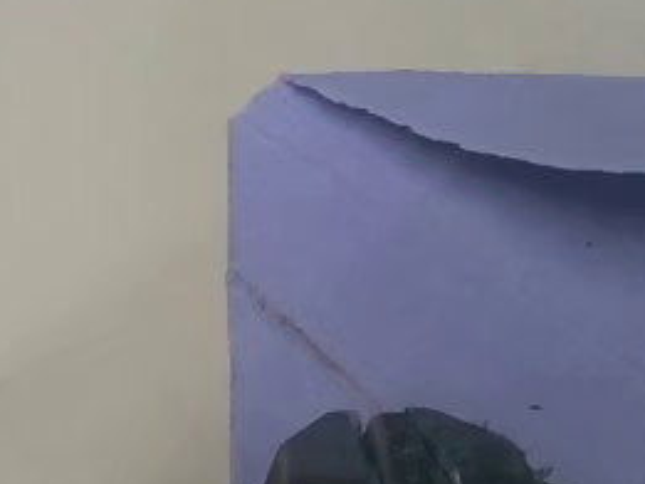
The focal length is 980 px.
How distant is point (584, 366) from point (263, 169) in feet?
0.160

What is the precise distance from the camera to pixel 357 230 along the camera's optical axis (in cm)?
11.5

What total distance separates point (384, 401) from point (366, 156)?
36 mm

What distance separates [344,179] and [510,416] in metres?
0.039

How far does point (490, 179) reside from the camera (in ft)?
0.392

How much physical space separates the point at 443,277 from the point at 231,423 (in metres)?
0.029

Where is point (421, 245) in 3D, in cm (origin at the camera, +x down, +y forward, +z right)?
(0.1, 11.3, 1.1)

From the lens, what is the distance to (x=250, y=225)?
0.120m

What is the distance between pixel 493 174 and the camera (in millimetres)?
120

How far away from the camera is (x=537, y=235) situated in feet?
0.368

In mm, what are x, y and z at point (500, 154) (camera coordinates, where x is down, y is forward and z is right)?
(-11, 123, 22)

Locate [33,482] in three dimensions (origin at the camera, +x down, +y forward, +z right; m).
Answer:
(0.027, 0.107, -0.033)

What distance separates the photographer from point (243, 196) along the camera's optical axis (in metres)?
0.125

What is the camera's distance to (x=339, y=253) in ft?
0.370

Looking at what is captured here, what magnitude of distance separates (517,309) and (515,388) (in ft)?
0.033

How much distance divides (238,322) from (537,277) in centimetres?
3.4

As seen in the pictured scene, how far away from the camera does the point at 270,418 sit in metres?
0.102

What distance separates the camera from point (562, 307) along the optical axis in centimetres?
10.5
